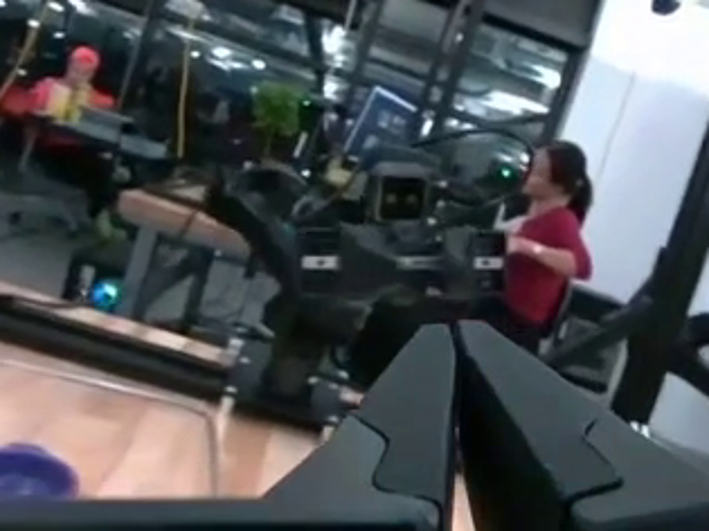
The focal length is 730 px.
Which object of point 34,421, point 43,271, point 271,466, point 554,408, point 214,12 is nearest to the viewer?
point 554,408

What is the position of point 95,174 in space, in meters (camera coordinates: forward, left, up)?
(3.623, 1.271, 0.453)

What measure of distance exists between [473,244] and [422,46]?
3596 millimetres

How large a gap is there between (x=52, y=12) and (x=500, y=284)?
3714 millimetres

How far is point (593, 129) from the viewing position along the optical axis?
413.5cm

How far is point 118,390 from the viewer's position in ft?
2.324

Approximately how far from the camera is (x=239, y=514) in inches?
1.42

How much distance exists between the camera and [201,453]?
637 mm

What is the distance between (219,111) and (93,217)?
0.821 m

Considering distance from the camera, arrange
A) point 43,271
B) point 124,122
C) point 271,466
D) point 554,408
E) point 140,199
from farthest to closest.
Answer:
point 124,122 > point 43,271 > point 140,199 > point 271,466 > point 554,408

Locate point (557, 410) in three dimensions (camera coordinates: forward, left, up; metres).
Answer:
(0.074, -0.021, -0.015)

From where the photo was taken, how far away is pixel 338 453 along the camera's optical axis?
67 mm

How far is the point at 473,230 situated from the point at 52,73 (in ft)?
11.522

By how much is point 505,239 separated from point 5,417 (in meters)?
0.433

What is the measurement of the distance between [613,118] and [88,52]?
286.5 centimetres

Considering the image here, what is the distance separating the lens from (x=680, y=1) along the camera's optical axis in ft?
13.218

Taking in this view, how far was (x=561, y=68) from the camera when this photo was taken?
167.16 inches

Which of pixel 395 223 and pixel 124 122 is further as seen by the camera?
pixel 124 122

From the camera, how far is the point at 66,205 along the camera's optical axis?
3649 mm

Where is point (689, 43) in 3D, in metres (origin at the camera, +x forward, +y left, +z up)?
(4.054, -1.938, 1.280)

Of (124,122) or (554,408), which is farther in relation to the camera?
(124,122)

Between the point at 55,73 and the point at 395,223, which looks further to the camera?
the point at 55,73

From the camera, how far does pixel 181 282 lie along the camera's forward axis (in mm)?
2718
